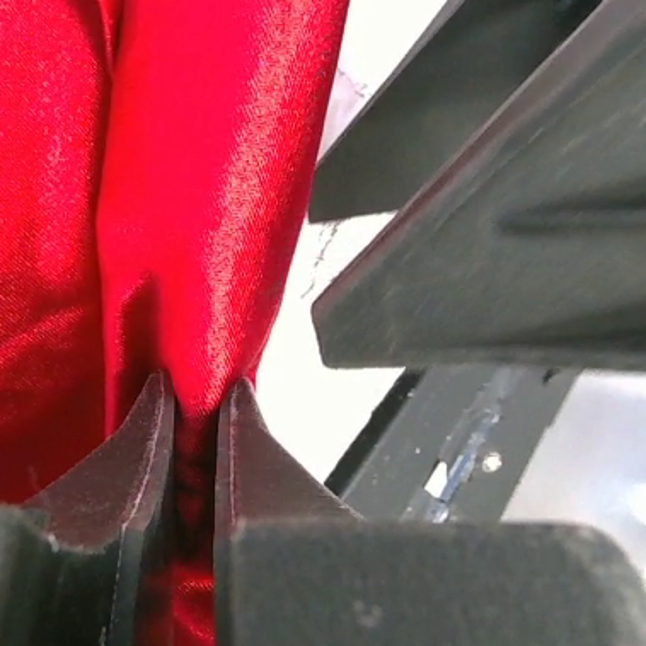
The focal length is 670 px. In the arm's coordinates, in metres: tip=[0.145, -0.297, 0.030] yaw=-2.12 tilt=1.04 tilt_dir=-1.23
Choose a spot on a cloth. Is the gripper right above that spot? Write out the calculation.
Cloth: at (2, 128)
Spot straight below the gripper: (162, 381)
Gap right in the image ≈ -0.038 m
Gap up in the image ≈ 0.055 m
Image right, in the arm's axes = (cos(yaw), sin(yaw)) = (cos(-2.12), sin(-2.12)) = (-0.522, -0.853)
Image up, in the arm's axes = (-sin(yaw), cos(yaw)) = (0.853, -0.522)
Move = gap right × image right + gap up × image up = -0.038 × (-0.522, -0.853) + 0.055 × (0.853, -0.522) = (0.067, 0.004) m
Target = tip + move = (0.145, -0.297) + (0.067, 0.004) = (0.212, -0.293) m
Distance to move = √(0.067² + 0.004²) = 0.067 m
Lined up (within 0.02 m)? 0.067 ≥ 0.02, so no
